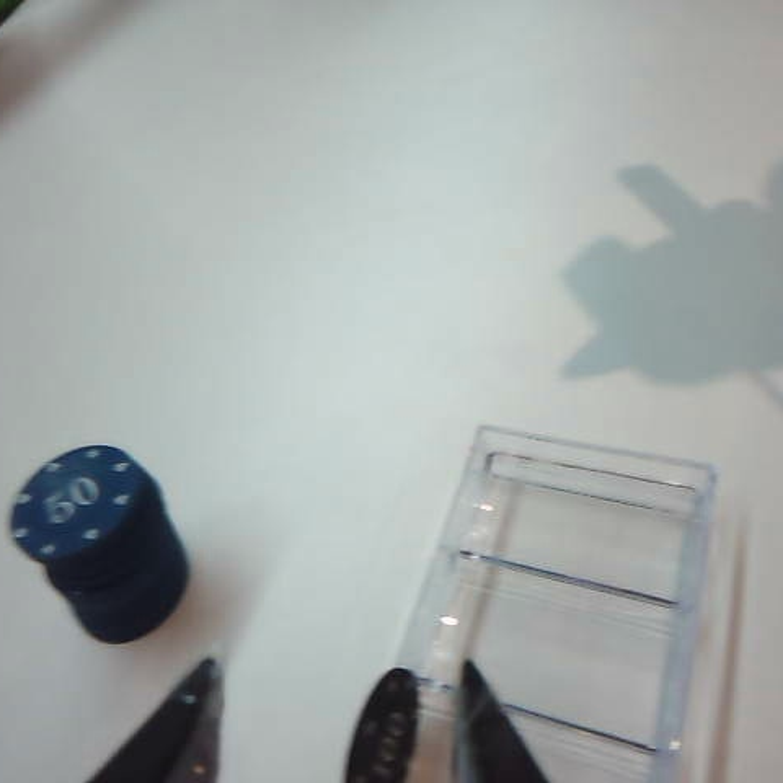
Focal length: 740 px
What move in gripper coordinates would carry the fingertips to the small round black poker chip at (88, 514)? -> Left by 0.084 m; down by 0.055 m; forward by 0.105 m.
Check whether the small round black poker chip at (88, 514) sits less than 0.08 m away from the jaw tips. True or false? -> False.
